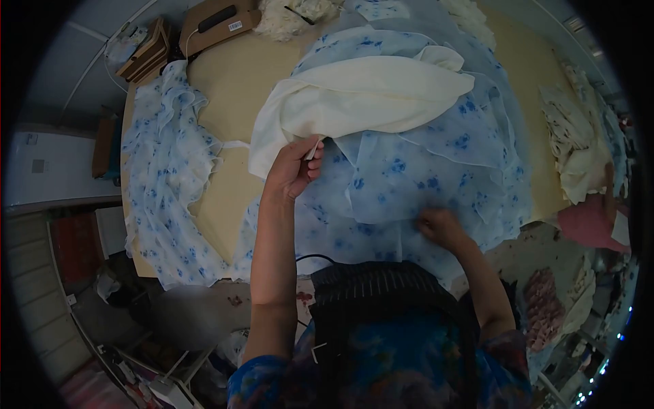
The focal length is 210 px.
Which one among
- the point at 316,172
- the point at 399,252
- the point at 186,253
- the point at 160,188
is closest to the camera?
the point at 316,172

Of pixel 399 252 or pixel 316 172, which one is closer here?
pixel 316 172

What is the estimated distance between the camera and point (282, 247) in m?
0.352

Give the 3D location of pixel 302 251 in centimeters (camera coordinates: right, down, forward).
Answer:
(-5.3, 9.2, 49.4)

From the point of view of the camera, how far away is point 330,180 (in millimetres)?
400

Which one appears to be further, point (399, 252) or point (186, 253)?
point (186, 253)

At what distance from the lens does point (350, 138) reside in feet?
1.251

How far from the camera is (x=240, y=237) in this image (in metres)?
0.571

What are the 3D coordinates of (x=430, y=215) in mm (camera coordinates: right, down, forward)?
(218, 6, 392)

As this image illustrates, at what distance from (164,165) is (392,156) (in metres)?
0.669

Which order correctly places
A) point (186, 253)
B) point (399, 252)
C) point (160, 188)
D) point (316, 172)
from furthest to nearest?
point (186, 253), point (160, 188), point (399, 252), point (316, 172)

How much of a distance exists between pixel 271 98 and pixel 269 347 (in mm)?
482

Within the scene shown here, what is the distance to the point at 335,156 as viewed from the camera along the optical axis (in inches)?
16.89

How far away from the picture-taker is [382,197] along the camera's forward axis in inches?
15.83

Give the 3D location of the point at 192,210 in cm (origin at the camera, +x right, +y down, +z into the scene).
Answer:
(-44.9, -0.6, 61.0)

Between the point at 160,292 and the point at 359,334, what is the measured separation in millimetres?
2584

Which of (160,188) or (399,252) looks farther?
(160,188)

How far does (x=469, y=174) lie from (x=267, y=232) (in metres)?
0.422

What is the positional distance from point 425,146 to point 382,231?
8.06 inches

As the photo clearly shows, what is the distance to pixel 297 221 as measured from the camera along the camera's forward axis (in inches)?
19.58

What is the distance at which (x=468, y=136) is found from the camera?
0.323 meters

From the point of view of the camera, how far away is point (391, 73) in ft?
0.983

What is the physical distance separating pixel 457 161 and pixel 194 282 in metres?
0.864
